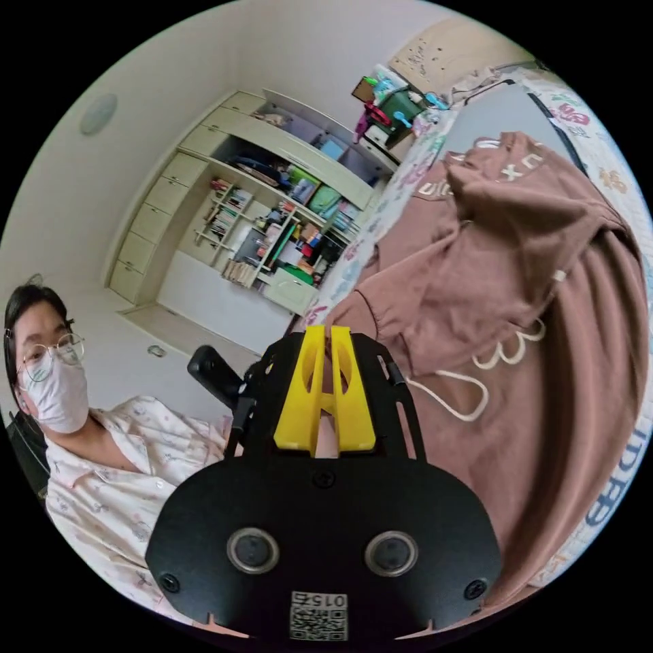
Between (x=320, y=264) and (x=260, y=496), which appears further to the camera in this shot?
(x=320, y=264)

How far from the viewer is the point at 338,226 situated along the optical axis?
297.4 centimetres

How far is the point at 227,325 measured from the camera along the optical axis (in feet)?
11.93

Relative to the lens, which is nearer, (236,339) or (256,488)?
(256,488)

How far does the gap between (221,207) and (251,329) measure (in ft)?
8.12

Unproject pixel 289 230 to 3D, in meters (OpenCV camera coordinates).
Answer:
(-0.576, -1.659, 2.922)

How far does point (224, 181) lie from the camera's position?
261.1 centimetres

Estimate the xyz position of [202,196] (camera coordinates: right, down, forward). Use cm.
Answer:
(-228.0, -249.8, 263.2)

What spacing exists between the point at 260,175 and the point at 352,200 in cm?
156.5

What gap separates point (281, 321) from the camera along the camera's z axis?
3.88 metres

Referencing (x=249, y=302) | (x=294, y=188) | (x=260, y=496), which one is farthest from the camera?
(x=249, y=302)

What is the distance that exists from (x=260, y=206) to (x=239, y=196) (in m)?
0.47

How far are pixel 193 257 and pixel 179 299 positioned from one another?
90.0cm

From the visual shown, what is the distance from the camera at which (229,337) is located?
12.191ft

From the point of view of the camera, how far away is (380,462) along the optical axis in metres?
0.05

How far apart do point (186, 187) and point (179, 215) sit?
1.697 ft

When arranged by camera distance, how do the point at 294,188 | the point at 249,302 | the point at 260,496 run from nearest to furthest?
1. the point at 260,496
2. the point at 294,188
3. the point at 249,302

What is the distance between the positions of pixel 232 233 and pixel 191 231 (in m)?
0.87

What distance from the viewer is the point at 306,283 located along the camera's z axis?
318.2 centimetres

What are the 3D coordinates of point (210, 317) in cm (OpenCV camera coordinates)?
(-231.0, -25.2, 349.8)

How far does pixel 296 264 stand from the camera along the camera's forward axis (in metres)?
3.28

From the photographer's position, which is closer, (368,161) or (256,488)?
(256,488)

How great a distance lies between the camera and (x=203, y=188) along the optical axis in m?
2.48
